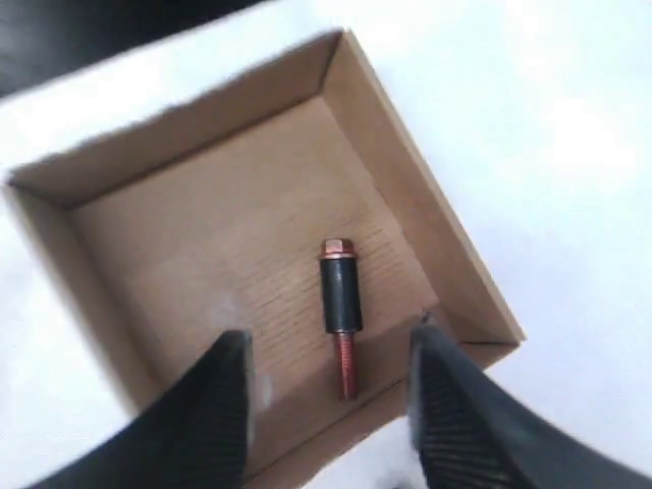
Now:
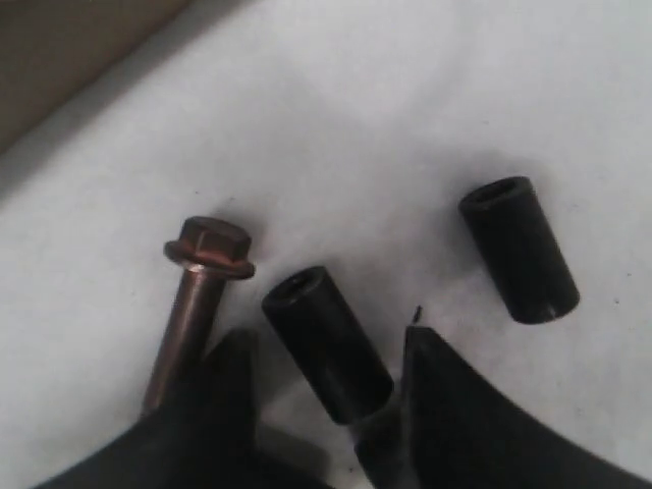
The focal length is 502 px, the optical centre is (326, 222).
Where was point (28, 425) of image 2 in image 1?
out of view
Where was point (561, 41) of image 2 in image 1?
[571, 410]
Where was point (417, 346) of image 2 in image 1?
on the gripper
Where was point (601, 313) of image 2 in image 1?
out of view
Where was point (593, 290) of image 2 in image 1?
out of view
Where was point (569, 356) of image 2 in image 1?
out of view
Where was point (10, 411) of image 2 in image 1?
out of view
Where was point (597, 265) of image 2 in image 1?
out of view
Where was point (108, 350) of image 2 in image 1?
out of view
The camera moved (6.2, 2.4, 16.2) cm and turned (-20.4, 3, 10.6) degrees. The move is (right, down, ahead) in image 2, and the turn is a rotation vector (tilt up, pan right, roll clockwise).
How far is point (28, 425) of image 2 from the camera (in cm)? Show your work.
Match in image 1: out of view, so can't triangulate
Estimated depth ≈ 12.5 cm
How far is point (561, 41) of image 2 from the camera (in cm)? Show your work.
Match in image 1: (571, 410)
Lens distortion: small
With the camera's turn undone = (571, 410) rotated by (20.4, -3, -10.6) degrees = (540, 180)
Parallax in y = 180 − 41 = 139 px
Pixels from centre = 180 − 222 = -42 px
Depth = (focal length × move down − pixels from centre × move ahead) ÷ parallax = (502 × 2.4 − (-42) × 16.2) ÷ 139 = (1204.8 − (-680.4)) ÷ 139 = 1885.2 ÷ 139 = 13.6 cm
